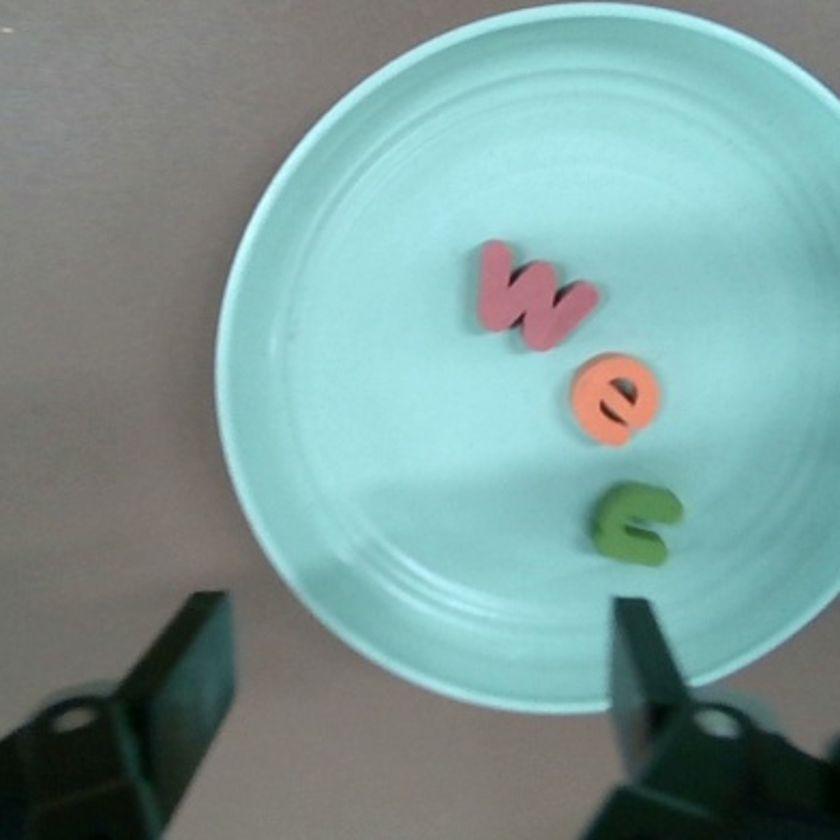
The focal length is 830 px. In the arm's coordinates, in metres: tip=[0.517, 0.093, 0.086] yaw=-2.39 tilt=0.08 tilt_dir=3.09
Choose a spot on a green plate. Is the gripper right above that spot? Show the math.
Green plate: pixel (348, 241)
Going straight down, the gripper lands at: (426, 480)
Gap right in the picture ≈ -0.019 m
Gap up in the picture ≈ 0.072 m
Picture right, in the arm's axes = (cos(yaw), sin(yaw)) = (cos(-2.39), sin(-2.39)) = (-0.731, -0.683)
Picture up, in the arm's axes = (-sin(yaw), cos(yaw)) = (0.683, -0.731)
Move = gap right × picture right + gap up × picture up = -0.019 × (-0.731, -0.683) + 0.072 × (0.683, -0.731) = (0.063, -0.040) m
New position = tip + move = (0.517, 0.093) + (0.063, -0.040) = (0.580, 0.053) m
Distance to move = √(0.063² + (-0.040)²) = 0.075 m
Lined up (within 0.02 m)? 0.075 ≥ 0.02, so no
